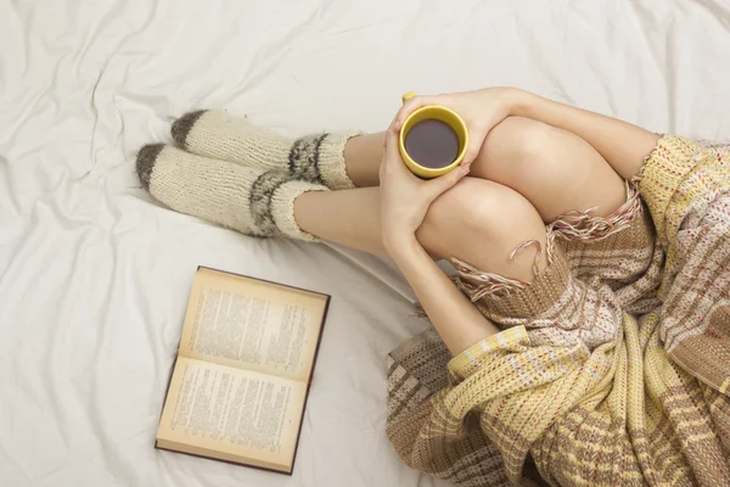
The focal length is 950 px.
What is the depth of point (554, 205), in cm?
116.1
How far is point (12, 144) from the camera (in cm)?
138.3
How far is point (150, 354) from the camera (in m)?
1.341
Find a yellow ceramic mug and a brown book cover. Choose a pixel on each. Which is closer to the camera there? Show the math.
Yellow ceramic mug: at (436, 116), depth: about 112.2 cm
Brown book cover: at (243, 371), depth: about 133.8 cm
Comparison: 112.2 < 133.8
Answer: yellow ceramic mug
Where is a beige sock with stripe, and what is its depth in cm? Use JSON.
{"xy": [264, 146], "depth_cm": 138.2}
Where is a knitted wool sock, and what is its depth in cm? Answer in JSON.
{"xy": [224, 190], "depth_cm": 135.4}
